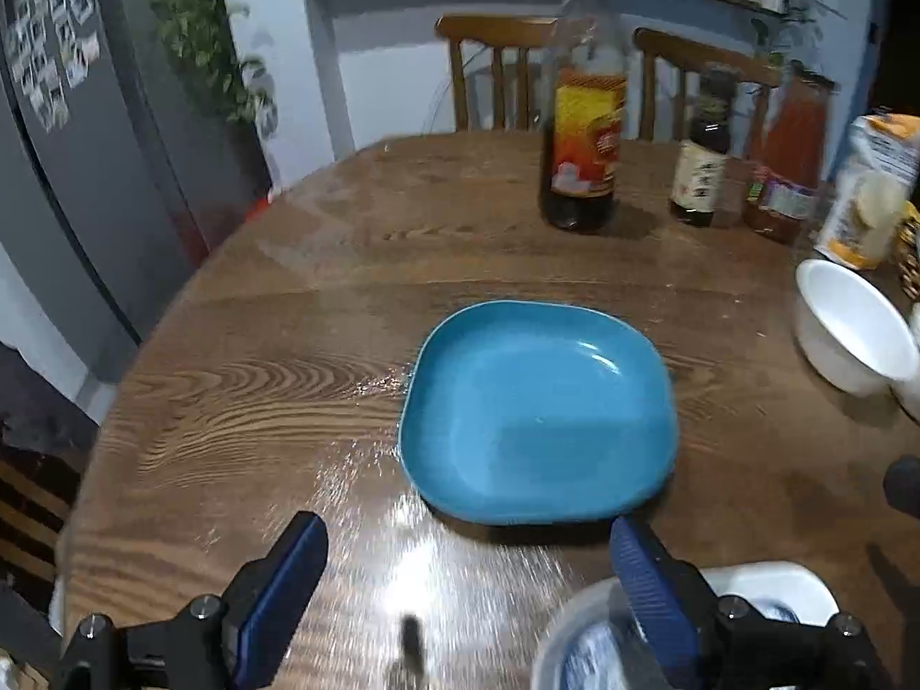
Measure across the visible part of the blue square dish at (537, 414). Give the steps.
True size ≈ 13.3 cm
Opposite edges: (402, 412), (675, 412)
Size in the image = 675 − 402 = 273 px
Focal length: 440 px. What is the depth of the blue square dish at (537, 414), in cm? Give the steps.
Depth = focal length × true size ÷ size in the image = 440 × 13.3 ÷ 273 = 21.4 cm
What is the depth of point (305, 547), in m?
0.095
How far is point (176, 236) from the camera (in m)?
0.826
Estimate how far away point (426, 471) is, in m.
0.198
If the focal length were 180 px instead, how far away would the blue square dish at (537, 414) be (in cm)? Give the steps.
Depth = focal length × true size ÷ size in the image = 180 × 13.3 ÷ 273 = 8.8 cm
